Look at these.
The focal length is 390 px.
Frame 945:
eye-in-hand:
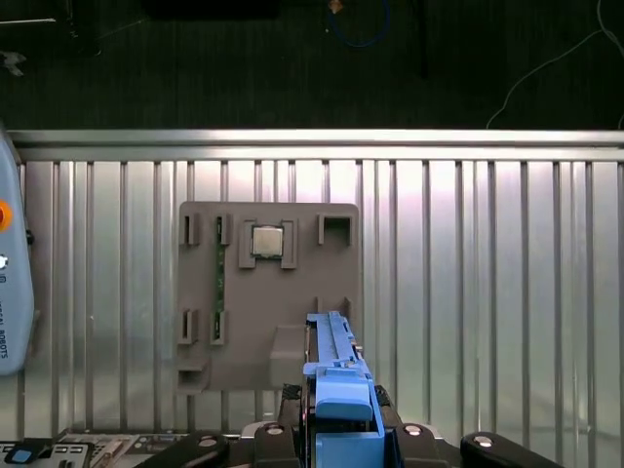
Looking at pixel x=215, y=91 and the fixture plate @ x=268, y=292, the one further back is pixel x=215, y=91.
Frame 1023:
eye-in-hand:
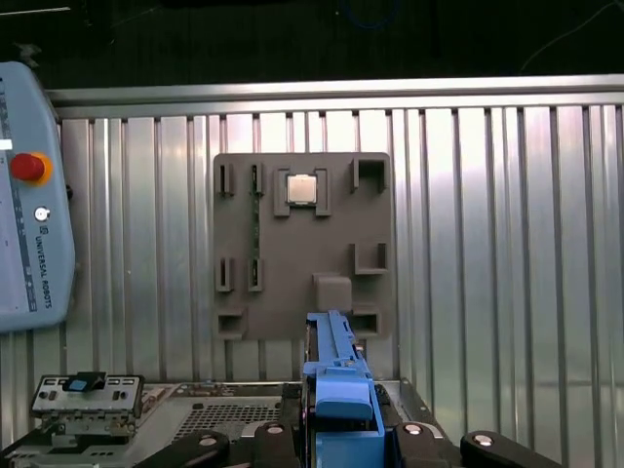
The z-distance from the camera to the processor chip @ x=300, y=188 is 17.2 in.
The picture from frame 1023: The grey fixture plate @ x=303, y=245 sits 17.6 in from the camera.
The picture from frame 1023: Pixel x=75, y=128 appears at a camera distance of 18.0 in.
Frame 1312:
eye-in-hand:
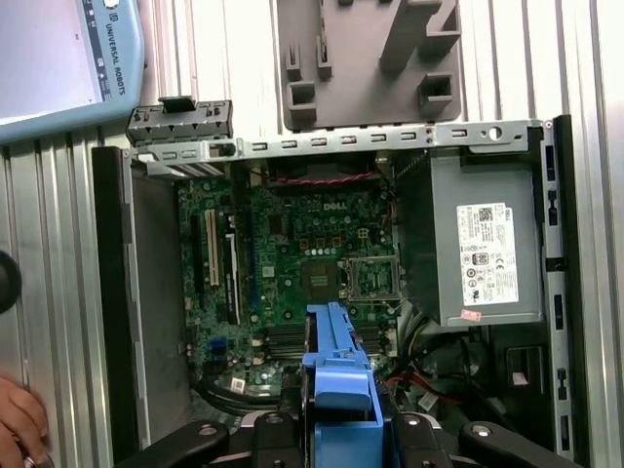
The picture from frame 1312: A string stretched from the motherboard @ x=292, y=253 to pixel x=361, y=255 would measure 3.1 in.
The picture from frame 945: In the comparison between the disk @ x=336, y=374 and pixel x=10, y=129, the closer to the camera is the disk @ x=336, y=374.
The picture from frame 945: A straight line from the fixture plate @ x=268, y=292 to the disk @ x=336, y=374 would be 12.4 in long.
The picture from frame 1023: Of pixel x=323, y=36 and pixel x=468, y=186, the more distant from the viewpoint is pixel x=323, y=36.
